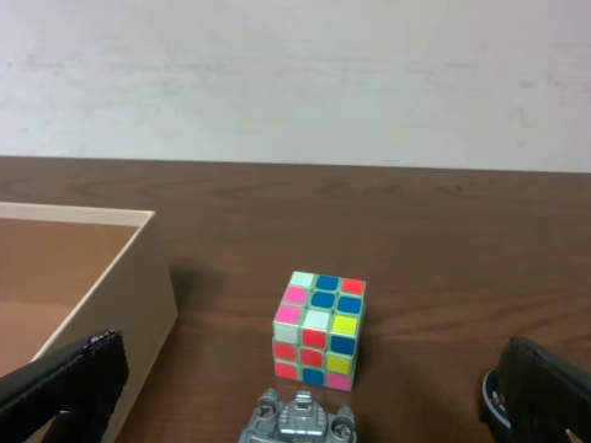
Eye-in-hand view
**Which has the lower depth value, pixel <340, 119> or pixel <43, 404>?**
pixel <43, 404>

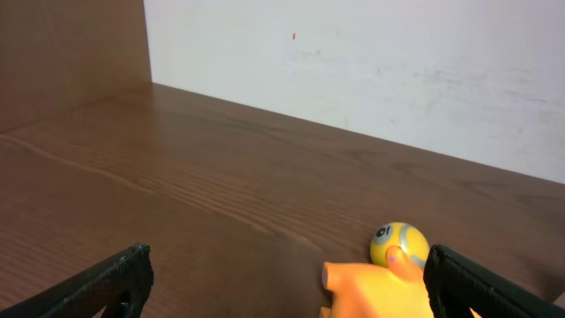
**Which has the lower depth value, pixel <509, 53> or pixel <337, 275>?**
pixel <337, 275>

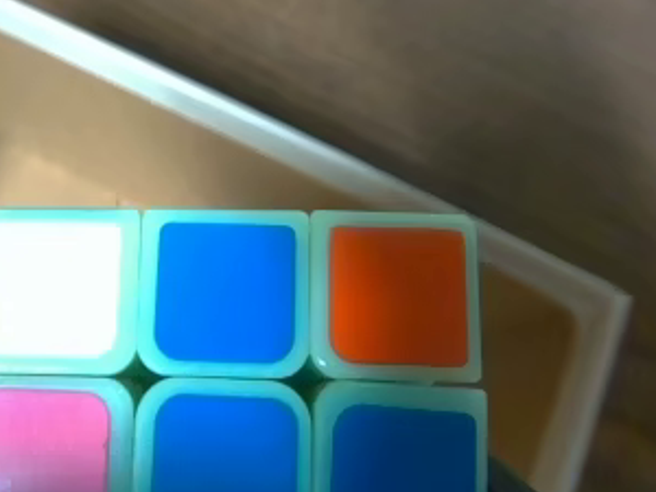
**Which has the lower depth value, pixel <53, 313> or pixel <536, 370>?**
pixel <53, 313>

